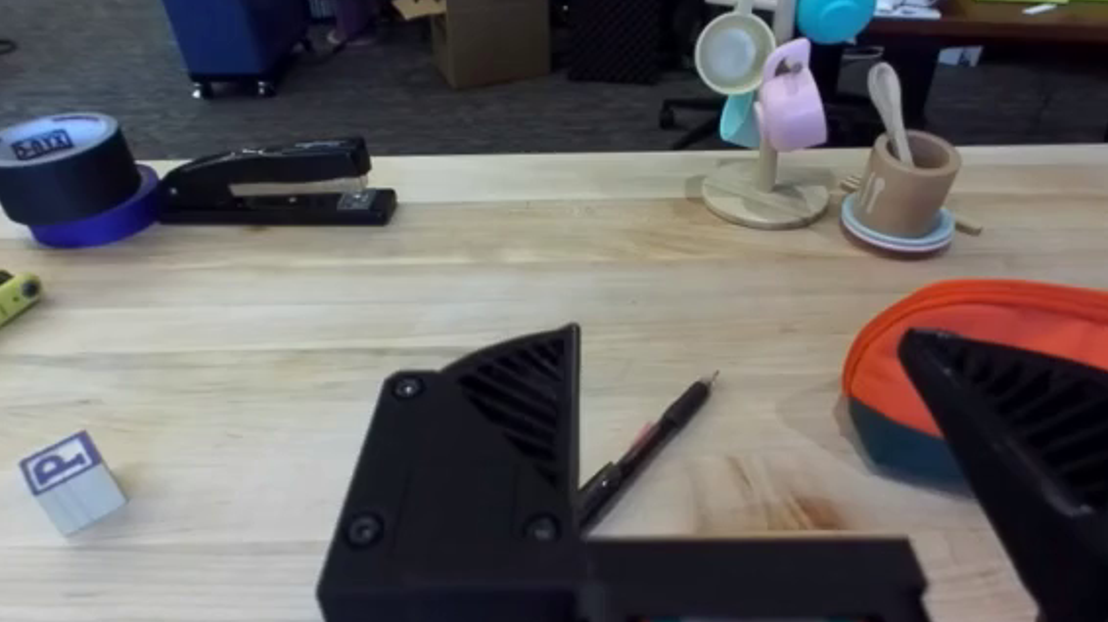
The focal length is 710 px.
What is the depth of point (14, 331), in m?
0.465
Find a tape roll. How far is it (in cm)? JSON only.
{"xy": [59, 171], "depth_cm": 50.9}
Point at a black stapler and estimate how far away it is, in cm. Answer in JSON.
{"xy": [277, 184], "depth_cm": 55.2}
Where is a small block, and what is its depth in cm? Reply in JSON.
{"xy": [69, 482], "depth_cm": 33.0}
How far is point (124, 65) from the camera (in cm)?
349.4
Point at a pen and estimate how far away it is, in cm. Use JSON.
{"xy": [646, 454], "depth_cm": 36.7}
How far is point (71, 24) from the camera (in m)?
4.020
